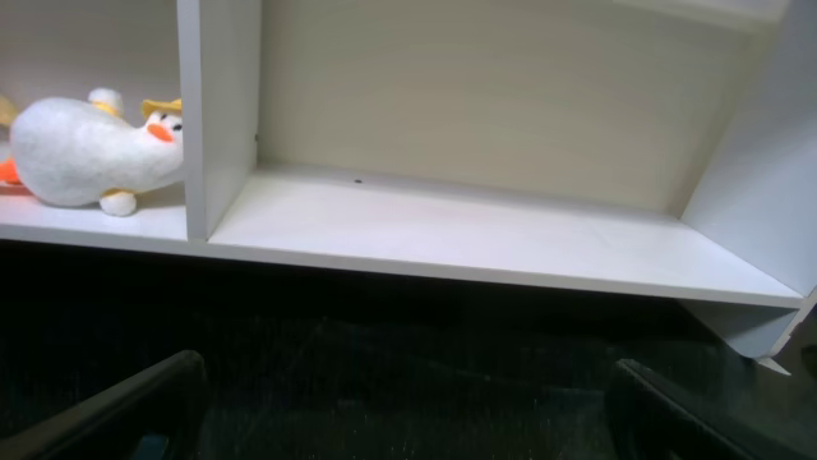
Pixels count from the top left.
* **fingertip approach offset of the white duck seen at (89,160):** 205 millimeters
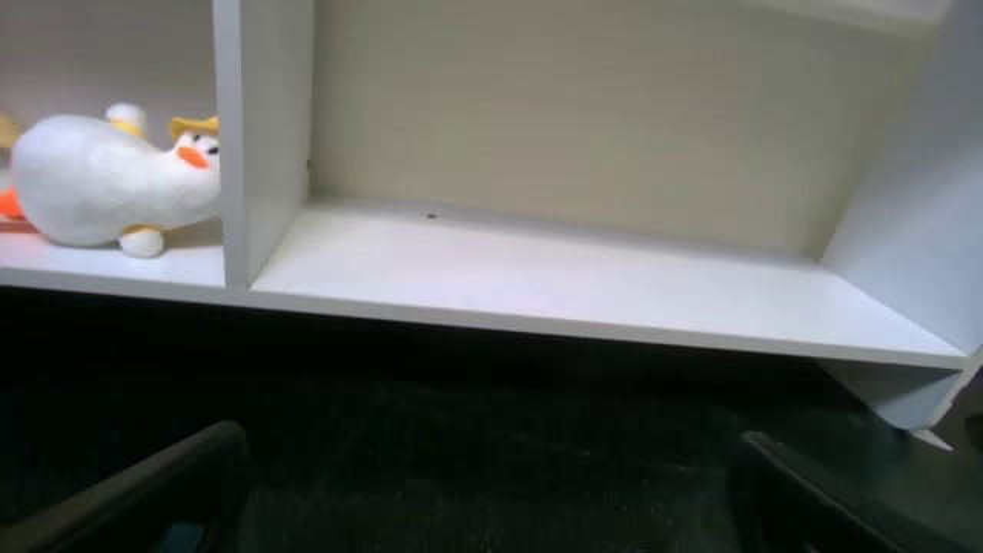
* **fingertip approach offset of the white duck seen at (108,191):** 205 millimeters
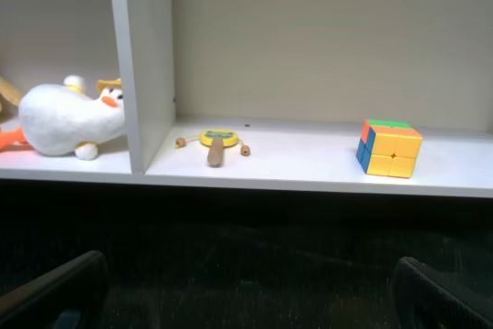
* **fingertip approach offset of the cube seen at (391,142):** 232 millimeters
